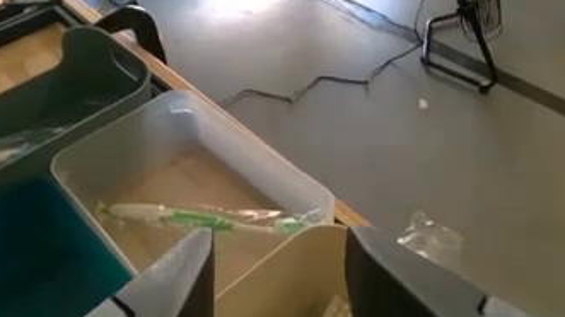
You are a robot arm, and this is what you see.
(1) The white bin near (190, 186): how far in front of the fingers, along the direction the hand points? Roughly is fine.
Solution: 32 cm.
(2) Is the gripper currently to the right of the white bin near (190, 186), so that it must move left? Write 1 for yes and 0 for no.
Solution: 1
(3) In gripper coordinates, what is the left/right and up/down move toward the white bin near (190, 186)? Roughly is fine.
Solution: Left 5 cm, down 13 cm.
